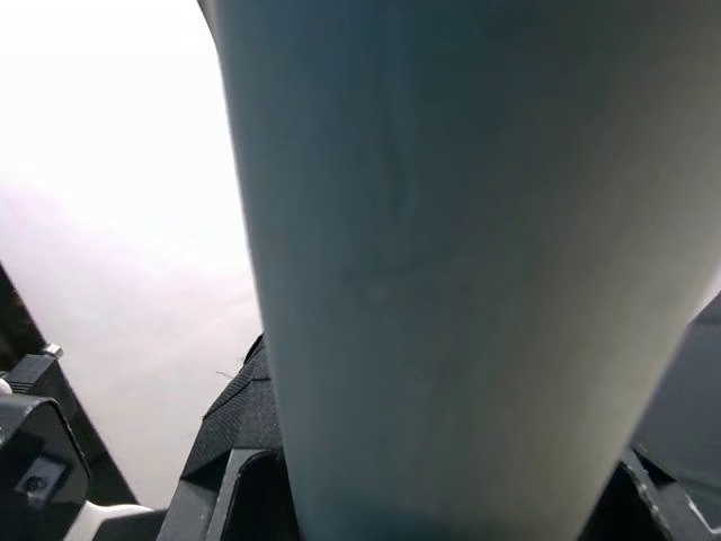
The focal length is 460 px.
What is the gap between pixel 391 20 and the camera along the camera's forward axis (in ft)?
0.166

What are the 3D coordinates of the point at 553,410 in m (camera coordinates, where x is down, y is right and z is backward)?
(0.021, 0.028, -0.067)

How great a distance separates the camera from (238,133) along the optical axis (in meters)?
0.064

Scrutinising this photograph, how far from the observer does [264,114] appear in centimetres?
5.7

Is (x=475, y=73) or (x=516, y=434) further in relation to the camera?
(x=516, y=434)

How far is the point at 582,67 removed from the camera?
51 mm

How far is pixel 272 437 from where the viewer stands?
0.070 metres

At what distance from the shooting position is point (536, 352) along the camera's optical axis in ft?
0.200

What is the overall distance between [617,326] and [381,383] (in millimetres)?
33

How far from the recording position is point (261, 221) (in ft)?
0.213

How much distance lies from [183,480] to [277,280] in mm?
33

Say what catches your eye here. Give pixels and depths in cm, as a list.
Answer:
- leg (472, 272): 5.7 cm

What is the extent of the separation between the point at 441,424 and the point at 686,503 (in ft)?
0.132

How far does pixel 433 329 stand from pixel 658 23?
4.4cm

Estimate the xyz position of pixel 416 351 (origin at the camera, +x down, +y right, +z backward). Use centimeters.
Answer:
(1.2, 0.7, -6.2)

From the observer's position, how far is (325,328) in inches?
2.48
